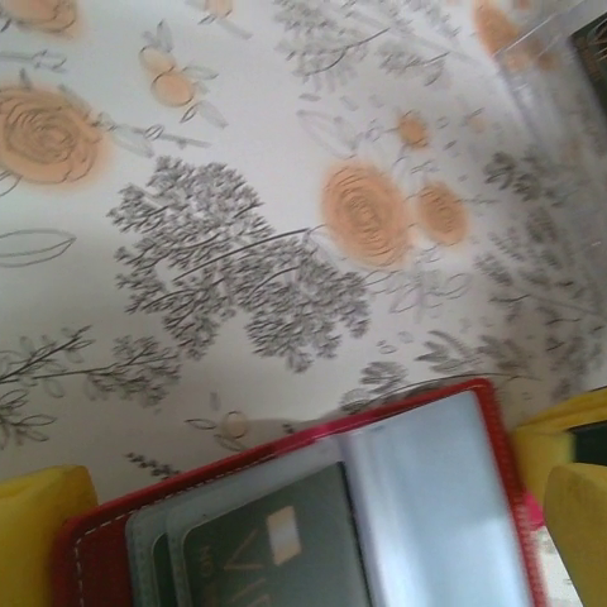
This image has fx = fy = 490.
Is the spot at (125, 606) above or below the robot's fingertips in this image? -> below
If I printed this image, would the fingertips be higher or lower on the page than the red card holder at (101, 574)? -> higher
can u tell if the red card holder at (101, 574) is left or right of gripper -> left
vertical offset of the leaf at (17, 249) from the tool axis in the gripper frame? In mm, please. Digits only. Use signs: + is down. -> -33
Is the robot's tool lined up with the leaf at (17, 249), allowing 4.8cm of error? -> no
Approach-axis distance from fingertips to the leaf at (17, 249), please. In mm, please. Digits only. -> 40
